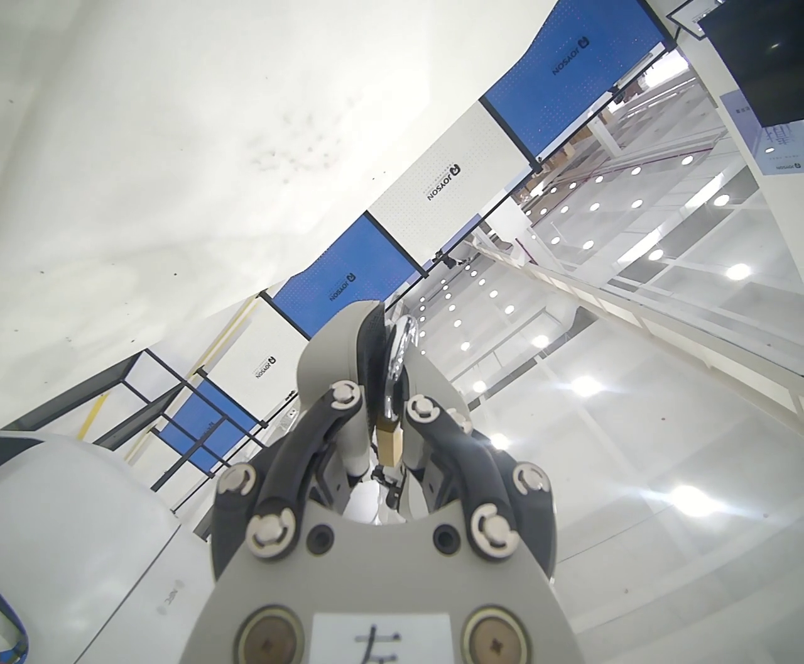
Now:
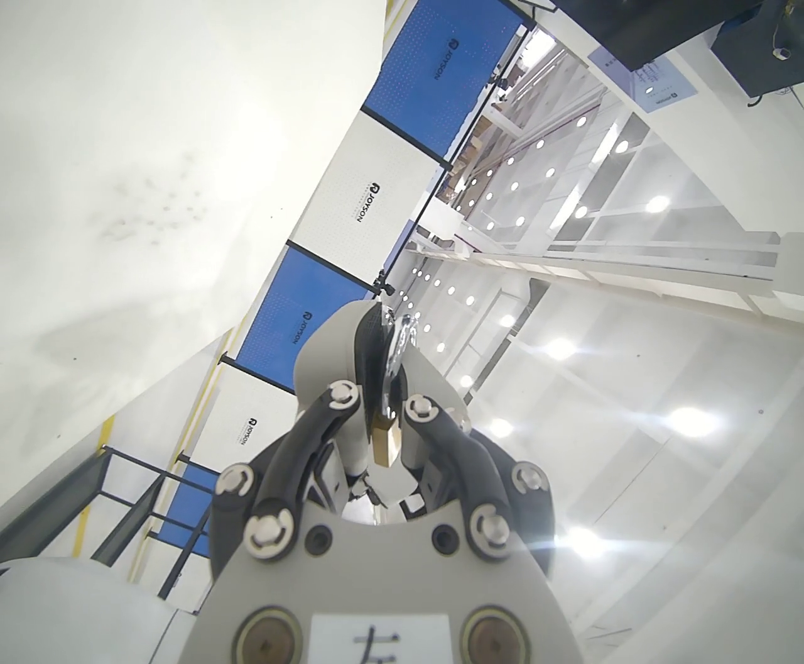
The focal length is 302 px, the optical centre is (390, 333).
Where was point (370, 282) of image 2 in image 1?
[421, 263]
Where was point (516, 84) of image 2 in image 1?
[630, 101]
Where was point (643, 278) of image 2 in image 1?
[697, 343]
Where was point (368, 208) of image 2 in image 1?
[442, 188]
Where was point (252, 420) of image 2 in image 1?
[272, 358]
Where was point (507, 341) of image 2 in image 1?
[533, 361]
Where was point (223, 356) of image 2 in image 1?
[263, 292]
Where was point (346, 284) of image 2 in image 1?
[396, 258]
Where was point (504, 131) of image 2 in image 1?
[601, 146]
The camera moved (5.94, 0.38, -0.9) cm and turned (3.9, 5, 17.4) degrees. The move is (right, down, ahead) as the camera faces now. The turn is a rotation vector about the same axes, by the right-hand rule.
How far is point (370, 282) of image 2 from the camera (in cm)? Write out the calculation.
In image 1: (421, 263)
Lens distortion: small
Corrected for the turn = (421, 263) rotated by (-3.9, -5, -17.4) degrees = (376, 282)
Disparity in x = 376 - 370 = 6 px, too small to triangulate
Depth ≈ 325.4 cm
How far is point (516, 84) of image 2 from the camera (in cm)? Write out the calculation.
In image 1: (630, 101)
Lens distortion: too large to triangulate
Depth ≈ 1053.7 cm
